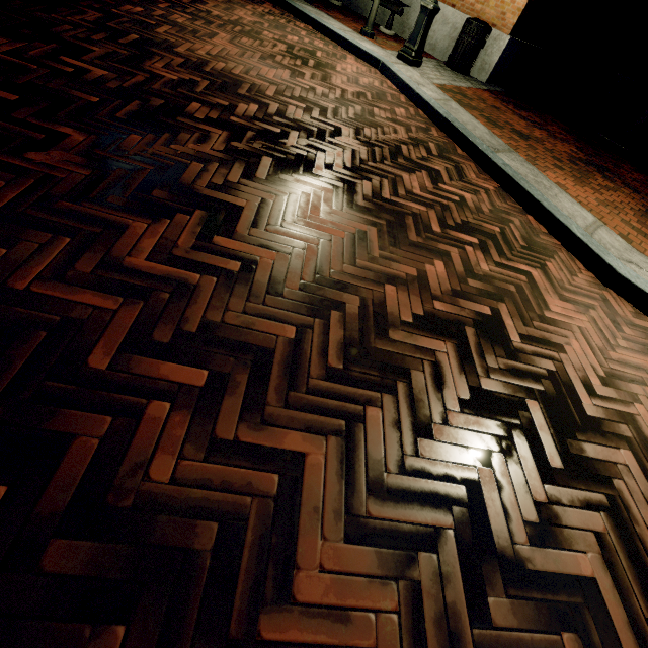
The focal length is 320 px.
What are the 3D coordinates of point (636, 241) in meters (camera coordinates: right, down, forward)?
(3.50, -0.92, 3.63)

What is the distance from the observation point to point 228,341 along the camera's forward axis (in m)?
1.45

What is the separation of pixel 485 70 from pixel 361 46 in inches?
135

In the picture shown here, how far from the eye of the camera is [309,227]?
2172 mm

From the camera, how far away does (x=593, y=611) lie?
1197mm

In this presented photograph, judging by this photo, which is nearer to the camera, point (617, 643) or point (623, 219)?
point (617, 643)

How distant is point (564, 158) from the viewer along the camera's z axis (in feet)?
17.0

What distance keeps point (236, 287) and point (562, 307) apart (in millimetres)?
2432

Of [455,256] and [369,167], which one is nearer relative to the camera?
[455,256]

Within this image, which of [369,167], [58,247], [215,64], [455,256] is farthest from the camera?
[215,64]

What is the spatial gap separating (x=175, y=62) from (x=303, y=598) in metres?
4.39

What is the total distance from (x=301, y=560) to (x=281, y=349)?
2.62 ft

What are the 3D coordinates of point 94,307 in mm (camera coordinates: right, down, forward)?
(-968, -70, 1367)

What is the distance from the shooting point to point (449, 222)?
2828 millimetres

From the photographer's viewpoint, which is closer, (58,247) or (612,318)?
(58,247)

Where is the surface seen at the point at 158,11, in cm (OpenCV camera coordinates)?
(-211, -398, 413)

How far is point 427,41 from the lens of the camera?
7.99 metres

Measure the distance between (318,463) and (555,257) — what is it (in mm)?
3037

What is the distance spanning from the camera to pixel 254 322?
1.56 meters

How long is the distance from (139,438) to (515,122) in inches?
294

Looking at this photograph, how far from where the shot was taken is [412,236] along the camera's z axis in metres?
2.49

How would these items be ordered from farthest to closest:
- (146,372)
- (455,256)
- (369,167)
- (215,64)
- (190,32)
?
(190,32)
(215,64)
(369,167)
(455,256)
(146,372)

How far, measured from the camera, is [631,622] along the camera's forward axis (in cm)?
121
